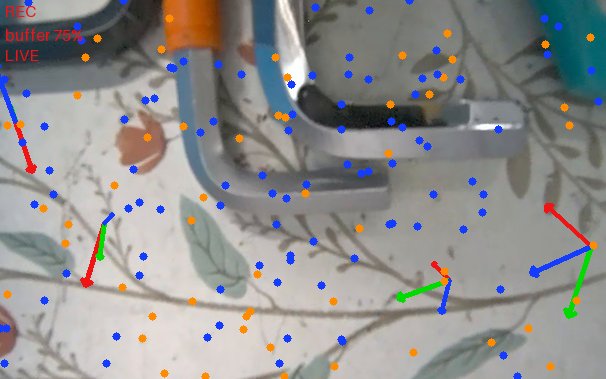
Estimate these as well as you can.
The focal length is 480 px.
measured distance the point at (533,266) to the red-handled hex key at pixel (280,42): 6.5 cm
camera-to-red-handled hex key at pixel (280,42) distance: 9.0 cm
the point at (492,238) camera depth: 9.9 cm
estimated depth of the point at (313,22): 10.0 cm
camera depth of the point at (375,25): 9.9 cm
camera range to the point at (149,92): 10.2 cm
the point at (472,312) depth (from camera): 10.0 cm
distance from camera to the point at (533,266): 9.9 cm
